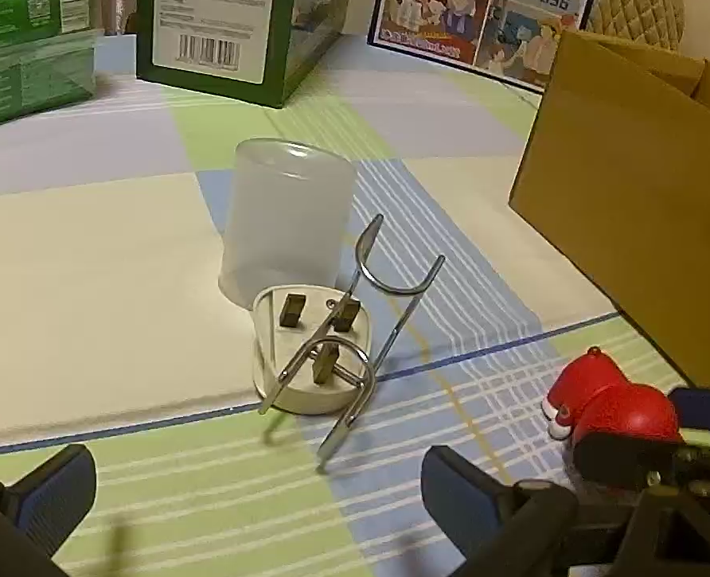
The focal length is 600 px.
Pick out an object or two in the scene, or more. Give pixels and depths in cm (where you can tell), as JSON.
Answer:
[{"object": "bent wire rack", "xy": [392, 327]}, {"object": "white plug", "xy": [303, 360], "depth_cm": 21.9}, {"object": "frosted plastic cup", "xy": [283, 217], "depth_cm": 23.9}]

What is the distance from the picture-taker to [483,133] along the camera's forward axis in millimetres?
496

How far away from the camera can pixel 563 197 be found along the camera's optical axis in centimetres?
35.7

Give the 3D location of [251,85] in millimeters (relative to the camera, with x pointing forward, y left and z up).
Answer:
(435, 76, 157)

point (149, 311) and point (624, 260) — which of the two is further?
point (624, 260)

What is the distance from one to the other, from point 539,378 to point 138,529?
0.194 meters

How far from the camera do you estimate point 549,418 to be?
25.9 centimetres

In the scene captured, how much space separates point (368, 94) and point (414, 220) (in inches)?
7.71

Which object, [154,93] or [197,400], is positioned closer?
[197,400]

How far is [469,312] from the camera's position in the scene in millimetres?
303

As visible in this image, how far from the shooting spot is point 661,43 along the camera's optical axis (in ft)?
2.646

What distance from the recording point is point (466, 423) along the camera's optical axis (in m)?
0.247

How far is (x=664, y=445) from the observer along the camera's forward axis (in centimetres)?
17.3

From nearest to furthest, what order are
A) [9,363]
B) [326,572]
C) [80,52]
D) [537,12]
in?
1. [326,572]
2. [9,363]
3. [80,52]
4. [537,12]

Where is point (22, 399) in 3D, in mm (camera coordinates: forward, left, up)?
(201, 127, -43)

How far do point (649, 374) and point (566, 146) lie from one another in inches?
5.66

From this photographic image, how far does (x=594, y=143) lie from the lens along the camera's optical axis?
0.325m

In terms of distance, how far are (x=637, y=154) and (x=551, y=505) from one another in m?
0.266
